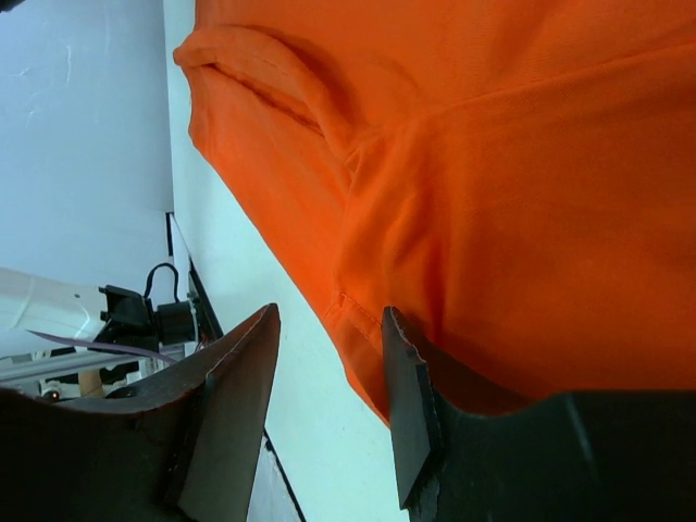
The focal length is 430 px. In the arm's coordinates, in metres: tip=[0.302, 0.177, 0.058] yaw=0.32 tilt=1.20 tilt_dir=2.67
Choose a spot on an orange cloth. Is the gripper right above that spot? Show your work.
Orange cloth: at (474, 165)
Going straight down, the gripper lands at: (419, 302)
Offset right in the image ≈ 0.036 m
Offset up in the image ≈ 0.050 m
Image right, in the arm's axes = (cos(yaw), sin(yaw)) = (cos(0.32), sin(0.32)) = (0.949, 0.315)
Image up, in the arm's axes = (-sin(yaw), cos(yaw)) = (-0.315, 0.949)
Move = offset right × image right + offset up × image up = 0.036 × (0.949, 0.315) + 0.050 × (-0.315, 0.949) = (0.018, 0.059) m
Target = tip + move = (0.302, 0.177) + (0.018, 0.059) = (0.320, 0.236) m
Length of the move = √(0.018² + 0.059²) = 0.062 m
Lined up (within 0.02 m)? 0.062 ≥ 0.02, so no
